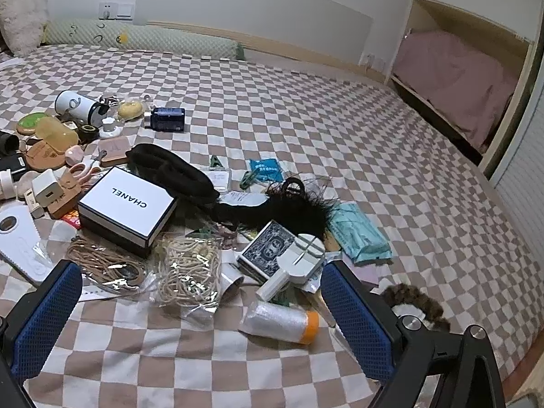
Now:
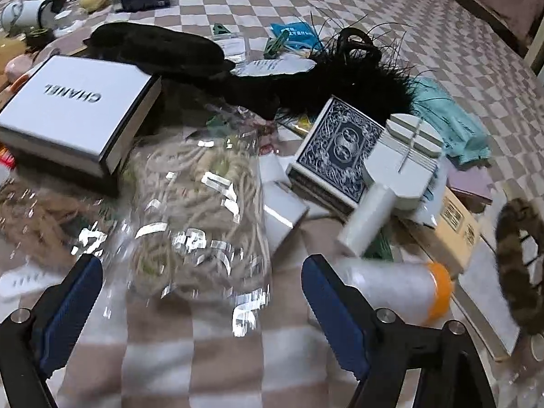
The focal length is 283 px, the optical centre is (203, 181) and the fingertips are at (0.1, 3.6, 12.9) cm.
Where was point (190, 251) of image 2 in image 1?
[186, 284]
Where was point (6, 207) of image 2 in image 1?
[78, 251]
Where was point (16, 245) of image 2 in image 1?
[88, 274]
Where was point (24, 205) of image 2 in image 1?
[91, 253]
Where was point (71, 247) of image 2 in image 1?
[123, 279]
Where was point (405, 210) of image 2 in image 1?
[298, 283]
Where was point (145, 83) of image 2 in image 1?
[170, 202]
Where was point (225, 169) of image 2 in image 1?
[206, 253]
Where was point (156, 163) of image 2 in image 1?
[174, 246]
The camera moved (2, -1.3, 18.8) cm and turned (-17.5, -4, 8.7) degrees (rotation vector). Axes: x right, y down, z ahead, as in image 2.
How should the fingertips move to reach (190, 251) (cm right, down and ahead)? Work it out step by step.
Match in image 1: (186, 284)
Lens distortion: too large to triangulate
Estimated depth ≈ 12.9 cm
Right of the camera = (x - centre x) · depth / focal length = (190 - 203) · 12.9 / 283 = -0.6 cm
Down from the camera = (y - centre y) · depth / focal length = (251 - 181) · 12.9 / 283 = 3.2 cm
From the fingertips = (right, down, depth) - fingertips = (-0.6, 3.2, 12.9) - (0.1, 3.6, 12.9) = (-0.7, -0.4, 0.0) cm
Between the fingers? yes
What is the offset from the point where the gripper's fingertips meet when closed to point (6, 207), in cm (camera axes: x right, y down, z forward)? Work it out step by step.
Match in image 1: (78, 251)
Lens distortion: too large to triangulate
Estimated depth ≈ 17.8 cm
Right of the camera ≈ -15.1 cm
Down from the camera ≈ 2.0 cm
From the fingertips = (right, down, depth) - fingertips = (-15.1, 2.0, 17.8) - (0.1, 3.6, 12.9) = (-15.2, -1.6, 4.9) cm
Between the fingers? no
